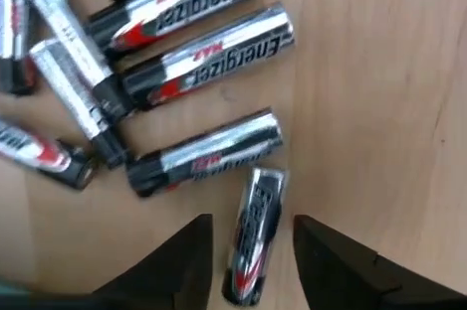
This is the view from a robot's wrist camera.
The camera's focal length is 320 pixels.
If the robot finishes with the silvery battery at column 85, row 45 and moves on to the silver Energizer battery at column 262, row 199, is its sideways motion in the image to the right or left? -> right
If pixels are streamed from the bottom row upward, does the silver Energizer battery at column 262, row 199 arrive after the silvery battery at column 85, row 45? -> no
After a left-right flip of the image, is the silver Energizer battery at column 262, row 199 to the right or left of the silvery battery at column 85, row 45? -> left
